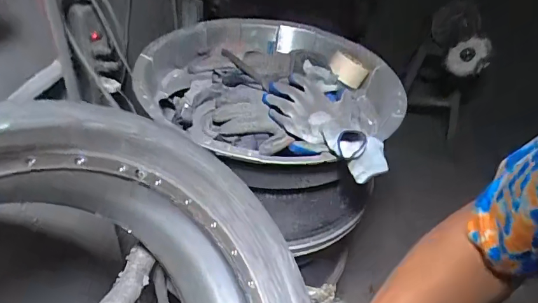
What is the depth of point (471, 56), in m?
1.514
